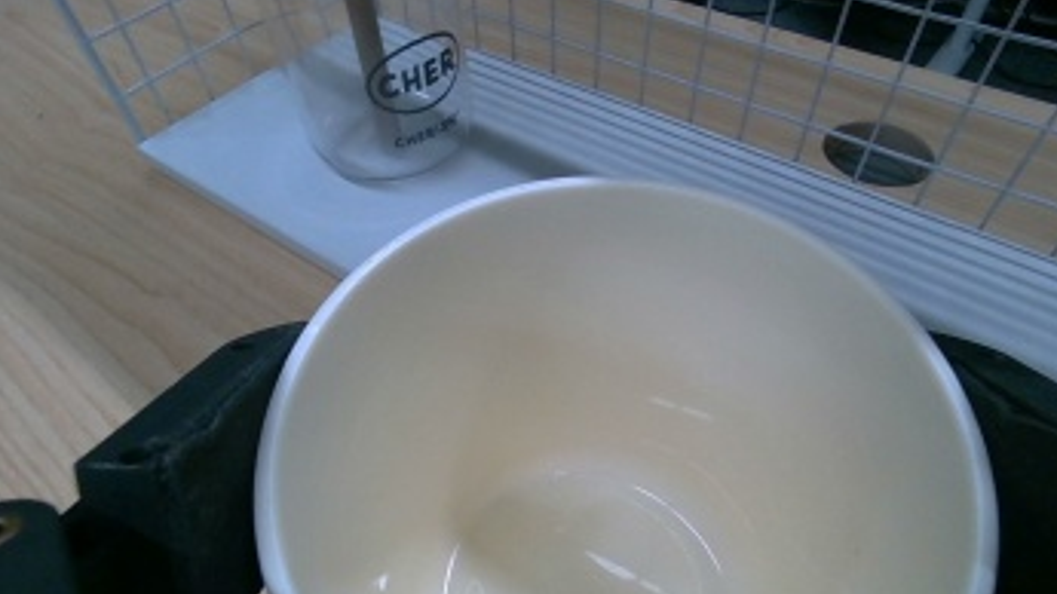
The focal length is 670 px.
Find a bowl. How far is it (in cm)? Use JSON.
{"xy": [623, 476], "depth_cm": 12.7}
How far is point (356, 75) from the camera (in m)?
0.235
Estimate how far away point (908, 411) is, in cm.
8.2
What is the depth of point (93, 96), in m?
0.362
